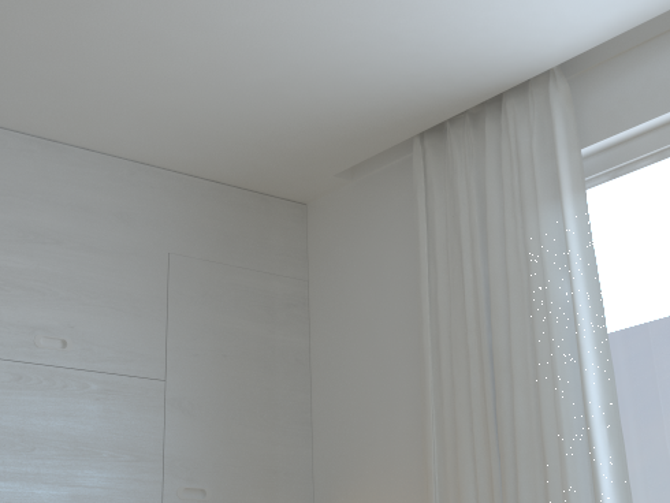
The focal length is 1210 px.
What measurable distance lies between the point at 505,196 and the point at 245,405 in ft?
3.86

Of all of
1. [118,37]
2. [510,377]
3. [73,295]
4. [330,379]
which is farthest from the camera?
[330,379]

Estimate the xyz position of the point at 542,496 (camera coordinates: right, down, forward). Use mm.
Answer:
(561, 659, 3353)

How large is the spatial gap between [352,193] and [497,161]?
2.54 ft

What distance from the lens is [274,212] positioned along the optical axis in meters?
4.48

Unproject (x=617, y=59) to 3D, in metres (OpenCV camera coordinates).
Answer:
(0.83, -0.56, 3.50)

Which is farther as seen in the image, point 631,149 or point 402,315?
point 402,315

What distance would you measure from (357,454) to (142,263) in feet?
3.13

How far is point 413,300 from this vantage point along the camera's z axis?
13.2 feet

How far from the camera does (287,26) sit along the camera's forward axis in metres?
3.28

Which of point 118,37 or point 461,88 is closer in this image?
point 118,37

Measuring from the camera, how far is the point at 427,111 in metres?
3.83

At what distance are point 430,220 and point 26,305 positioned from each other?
129cm

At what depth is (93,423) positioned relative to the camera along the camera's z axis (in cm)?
379

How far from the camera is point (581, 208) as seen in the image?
348cm

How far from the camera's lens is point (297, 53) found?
11.3 ft

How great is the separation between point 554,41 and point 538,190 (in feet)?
1.46

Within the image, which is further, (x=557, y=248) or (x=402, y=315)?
(x=402, y=315)

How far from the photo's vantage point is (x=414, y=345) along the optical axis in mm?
3980

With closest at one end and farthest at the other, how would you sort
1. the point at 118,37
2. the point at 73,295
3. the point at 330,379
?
the point at 118,37 → the point at 73,295 → the point at 330,379

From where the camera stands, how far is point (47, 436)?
145 inches

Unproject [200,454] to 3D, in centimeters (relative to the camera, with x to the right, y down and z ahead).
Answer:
(-43, 65, 400)

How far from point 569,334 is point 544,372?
0.42ft
